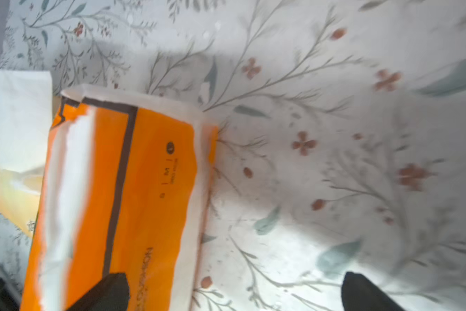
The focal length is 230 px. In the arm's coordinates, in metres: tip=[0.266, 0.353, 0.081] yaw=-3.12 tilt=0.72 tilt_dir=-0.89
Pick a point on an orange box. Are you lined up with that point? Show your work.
Orange box: pixel (127, 186)
Where the gripper would land if it went straight down: (282, 246)
Offset right in the image ≈ -0.055 m
Offset up in the image ≈ 0.038 m
Image right, in the arm's axes = (cos(yaw), sin(yaw)) = (cos(-3.12), sin(-3.12)) = (-1.000, -0.022)
Image up, in the arm's axes = (-sin(yaw), cos(yaw)) = (0.022, -1.000)
Move = offset right × image right + offset up × image up = -0.055 × (-1.000, -0.022) + 0.038 × (0.022, -1.000) = (0.056, -0.037) m
New position = tip + move = (0.266, 0.353) + (0.056, -0.037) = (0.322, 0.316) m
Distance to move = √(0.056² + (-0.037)²) = 0.067 m
Lined up (within 0.02 m)? 0.067 ≥ 0.02, so no
